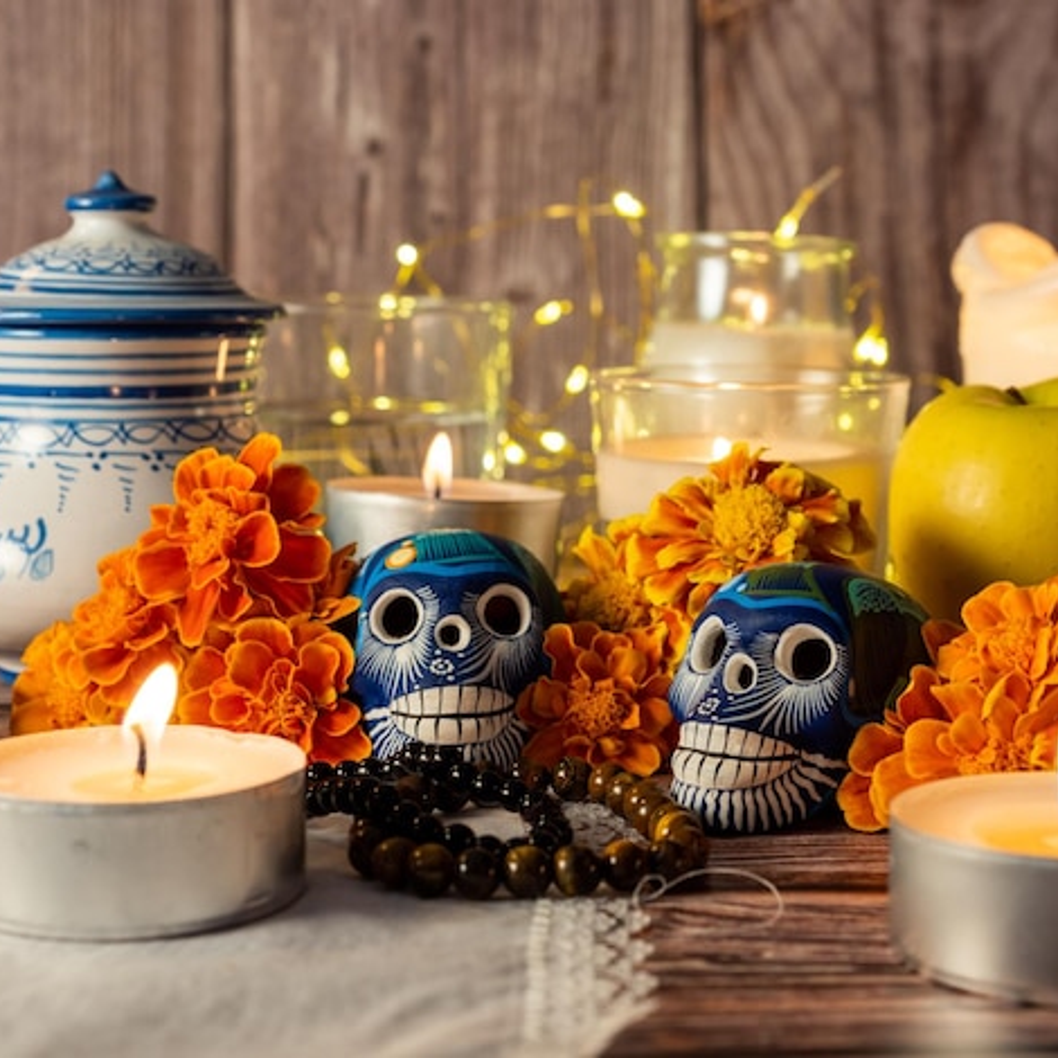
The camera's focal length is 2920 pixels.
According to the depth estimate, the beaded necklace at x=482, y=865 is three hundred twenty millimetres from the camera.
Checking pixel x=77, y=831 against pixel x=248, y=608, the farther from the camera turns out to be pixel x=248, y=608.
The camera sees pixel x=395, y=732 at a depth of three hundred fifty-nine millimetres.
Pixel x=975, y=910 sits two hundred ninety-three millimetres from the camera.
